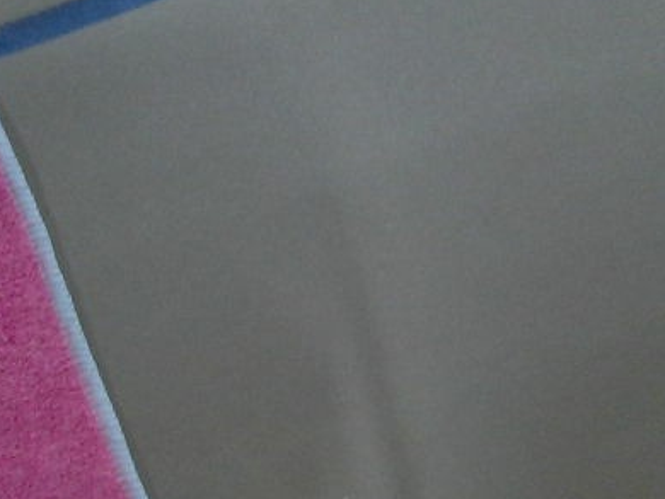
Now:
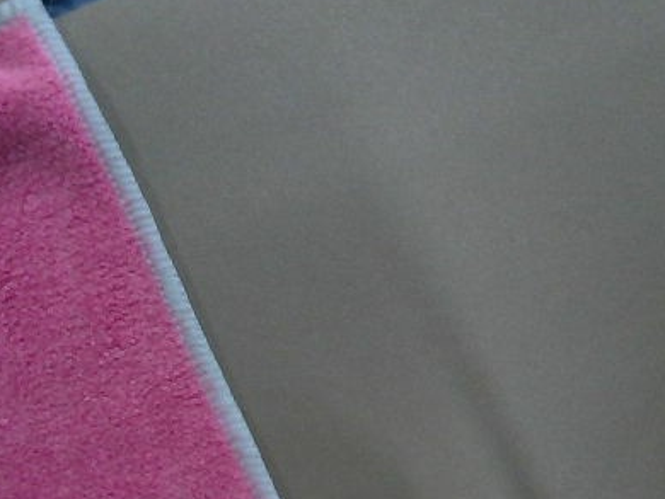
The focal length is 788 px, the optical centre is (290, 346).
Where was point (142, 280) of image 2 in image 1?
[36, 290]
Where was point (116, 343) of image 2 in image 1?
[11, 340]
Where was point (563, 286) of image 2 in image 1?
[379, 323]
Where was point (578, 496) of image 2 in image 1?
[378, 492]
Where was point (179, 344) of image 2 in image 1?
[64, 346]
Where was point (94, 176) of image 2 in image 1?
[2, 201]
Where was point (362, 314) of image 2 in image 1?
[216, 332]
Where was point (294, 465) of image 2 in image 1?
[151, 451]
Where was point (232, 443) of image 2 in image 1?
[102, 430]
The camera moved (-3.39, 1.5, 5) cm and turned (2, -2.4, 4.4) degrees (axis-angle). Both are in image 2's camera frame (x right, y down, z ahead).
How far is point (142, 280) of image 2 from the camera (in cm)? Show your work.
Same point in image 1: (36, 290)
Lens distortion: small
Corrected for the turn = (36, 290) rotated by (-2, 2.4, -4.4) degrees = (70, 336)
Shift in x = 70 - 142 = -72 px
Pixels from centre = 70 - 290 = -220 px
Depth = (focal length · move right - pixels from centre · move ahead) / shift = (788 · (-3.39) - (-220) · 5) / (-72) = (-2671.32 - (-1100)) / (-72) = -1571.32 / (-72) = 21.8 cm
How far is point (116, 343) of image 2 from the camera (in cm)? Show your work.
Same point in image 1: (11, 340)
Lens distortion: small
Corrected for the turn = (11, 340) rotated by (-2, 2.4, -4.4) degrees = (49, 387)
Shift in x = 49 - 116 = -67 px
Pixels from centre = 49 - 290 = -241 px
Depth = (focal length · move right - pixels from centre · move ahead) / shift = (788 · (-3.39) - (-241) · 5) / (-67) = (-2671.32 - (-1205)) / (-67) = -1466.32 / (-67) = 21.9 cm
